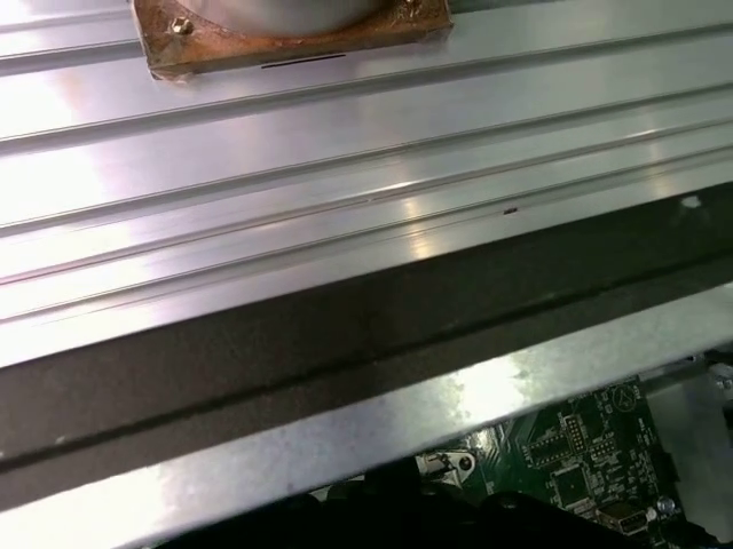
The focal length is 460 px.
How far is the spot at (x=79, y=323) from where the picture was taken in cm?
It's roughly 19.8cm from the lens.
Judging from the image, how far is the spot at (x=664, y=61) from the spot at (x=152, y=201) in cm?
About 30.6cm, straight-line.
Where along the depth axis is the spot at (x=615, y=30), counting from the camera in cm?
Estimated at 26.9cm.
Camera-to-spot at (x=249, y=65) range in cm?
22.7cm from the camera.
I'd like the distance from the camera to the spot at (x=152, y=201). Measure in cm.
Estimated at 21.2cm.
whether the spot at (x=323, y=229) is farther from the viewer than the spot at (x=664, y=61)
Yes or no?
No
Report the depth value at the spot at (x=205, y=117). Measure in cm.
Maybe 22.1cm.
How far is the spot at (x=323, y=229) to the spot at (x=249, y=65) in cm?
My estimate is 9.1cm.
